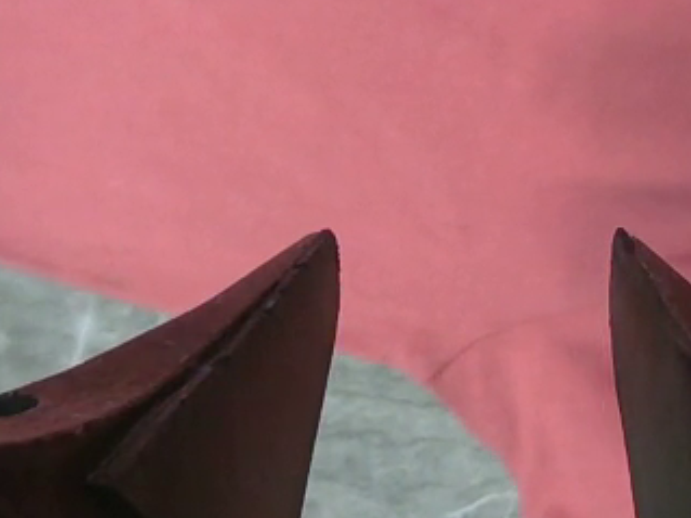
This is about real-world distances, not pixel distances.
For the log: distance between point (687, 419) and point (59, 92)? A rough figure will do.
238 mm

quick q: point (390, 102) farther from cam than point (59, 92)? Write 1 for yes and 0 for no.
0

Need depth of point (406, 308) from the camera. A rough figure will do.
235 mm

